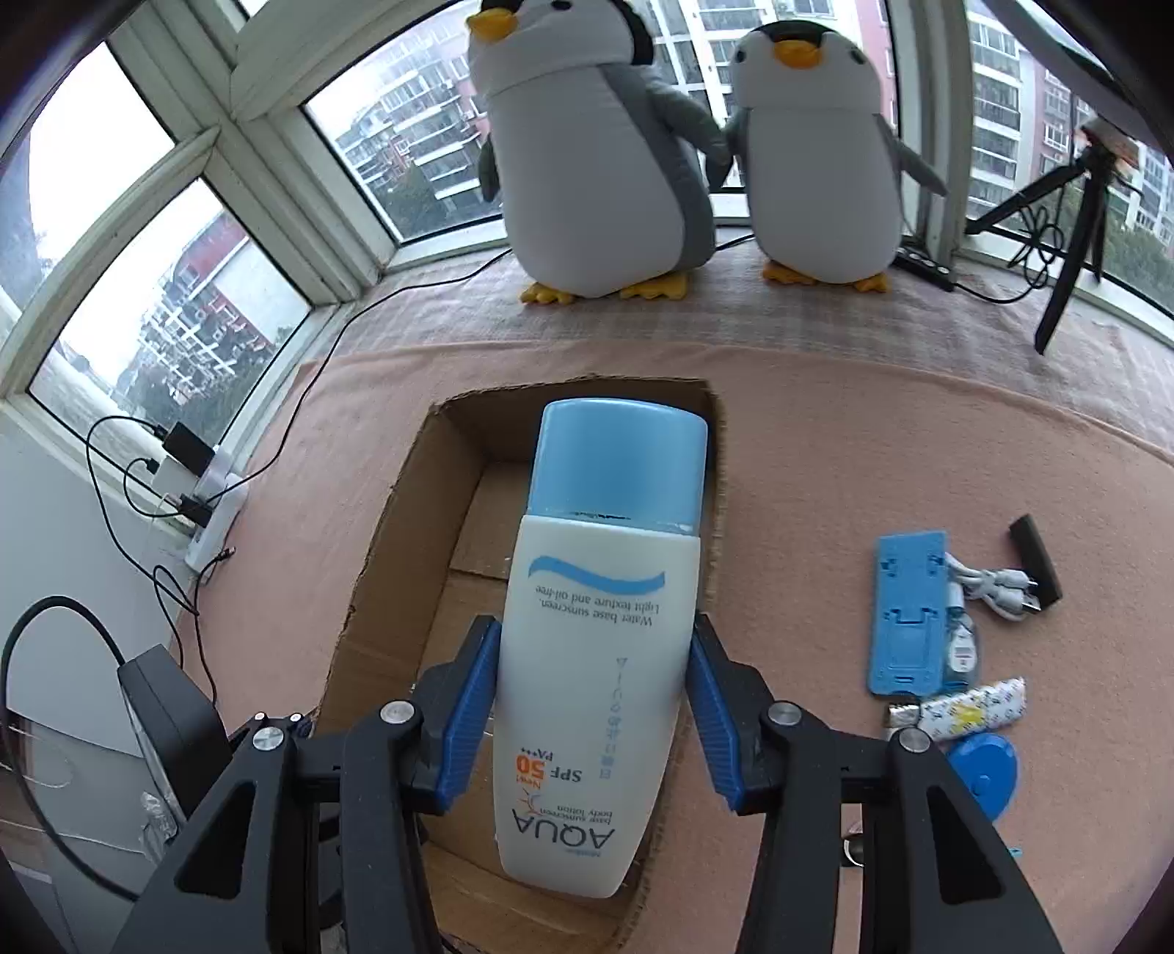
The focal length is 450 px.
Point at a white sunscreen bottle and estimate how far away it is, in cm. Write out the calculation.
Pixel: (601, 597)
Edges: (502, 633), (687, 659)
Size in the image = sqrt((687 - 502)^2 + (659 - 633)^2) = 187 px
Actual size ≈ 4.4 cm
Distance = focal length * actual size / size in the image = 450 * 4.4 / 187 = 10.6 cm
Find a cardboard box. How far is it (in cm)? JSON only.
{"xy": [442, 544], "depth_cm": 26.4}
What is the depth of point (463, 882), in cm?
16.1
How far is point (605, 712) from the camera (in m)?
0.095
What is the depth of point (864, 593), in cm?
19.0
